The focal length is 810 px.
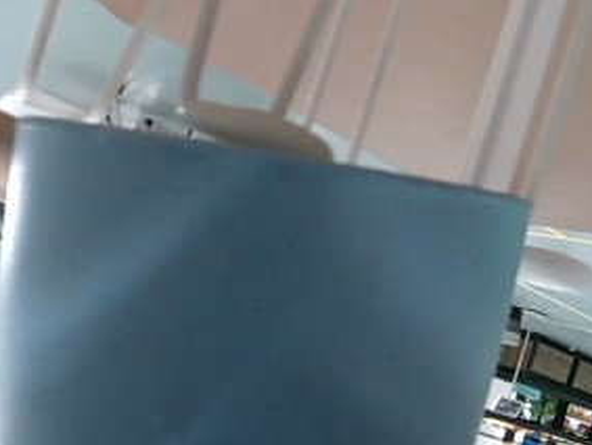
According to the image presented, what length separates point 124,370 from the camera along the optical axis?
92 mm

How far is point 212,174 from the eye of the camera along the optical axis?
0.087m

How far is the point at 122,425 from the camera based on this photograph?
9.3 cm

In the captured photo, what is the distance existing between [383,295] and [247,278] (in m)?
0.016

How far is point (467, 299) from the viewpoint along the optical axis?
0.325 ft

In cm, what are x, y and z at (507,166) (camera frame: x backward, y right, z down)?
(-21.5, 5.5, -1.5)

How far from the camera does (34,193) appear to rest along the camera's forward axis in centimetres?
9.6

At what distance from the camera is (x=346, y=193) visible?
0.290ft

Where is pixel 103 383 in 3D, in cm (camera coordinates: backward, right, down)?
(-9.3, -2.2, 1.9)

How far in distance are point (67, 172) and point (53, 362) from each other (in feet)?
0.075

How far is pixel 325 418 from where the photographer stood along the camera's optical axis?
9.4 centimetres

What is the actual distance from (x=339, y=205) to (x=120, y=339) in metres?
0.029

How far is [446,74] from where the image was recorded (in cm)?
51.8

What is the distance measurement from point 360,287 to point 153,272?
2.3cm

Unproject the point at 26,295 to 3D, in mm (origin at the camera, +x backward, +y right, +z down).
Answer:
(-97, -33, 9)

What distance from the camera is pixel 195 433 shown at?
9.3 cm

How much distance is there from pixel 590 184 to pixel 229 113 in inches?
23.10
